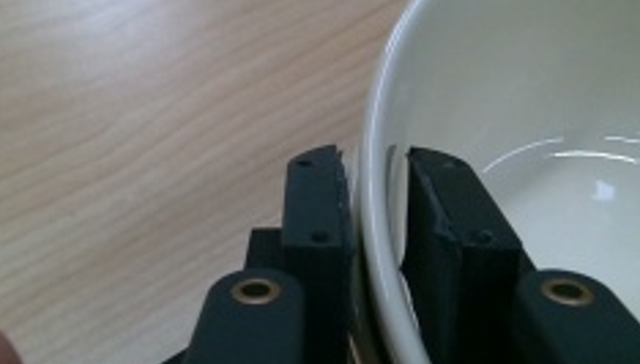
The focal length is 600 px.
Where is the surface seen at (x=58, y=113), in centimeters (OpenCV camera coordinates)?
(-9.9, -2.6, 22.5)

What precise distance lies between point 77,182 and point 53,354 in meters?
0.061

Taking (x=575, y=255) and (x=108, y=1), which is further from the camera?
(x=108, y=1)

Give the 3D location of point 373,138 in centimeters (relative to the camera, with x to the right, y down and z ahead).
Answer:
(0.8, -0.7, 9.4)

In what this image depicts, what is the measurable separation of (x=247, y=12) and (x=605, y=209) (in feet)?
0.548

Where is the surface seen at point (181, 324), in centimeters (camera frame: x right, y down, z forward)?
(-4.2, 4.3, 18.1)

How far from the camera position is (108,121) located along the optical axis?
22.4 cm

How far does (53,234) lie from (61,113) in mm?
53

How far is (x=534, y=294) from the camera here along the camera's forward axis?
0.226 ft

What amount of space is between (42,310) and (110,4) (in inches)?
5.65

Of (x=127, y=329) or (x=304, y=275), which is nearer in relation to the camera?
(x=304, y=275)

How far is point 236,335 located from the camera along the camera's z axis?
6.3cm

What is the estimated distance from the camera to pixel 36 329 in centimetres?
17.8

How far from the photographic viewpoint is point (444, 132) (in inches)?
6.30

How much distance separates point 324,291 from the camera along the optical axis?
7.7 centimetres

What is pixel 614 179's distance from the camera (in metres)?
0.187

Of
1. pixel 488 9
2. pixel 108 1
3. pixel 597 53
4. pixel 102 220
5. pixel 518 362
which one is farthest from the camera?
pixel 108 1

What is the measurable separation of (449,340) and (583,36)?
125 mm

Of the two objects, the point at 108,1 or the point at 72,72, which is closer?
the point at 72,72

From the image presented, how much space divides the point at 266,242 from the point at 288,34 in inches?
7.17

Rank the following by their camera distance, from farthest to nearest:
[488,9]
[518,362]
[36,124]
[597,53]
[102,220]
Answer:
[36,124] > [102,220] > [597,53] > [488,9] > [518,362]

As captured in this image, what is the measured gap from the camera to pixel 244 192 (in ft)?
0.684

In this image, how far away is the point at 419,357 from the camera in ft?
0.244
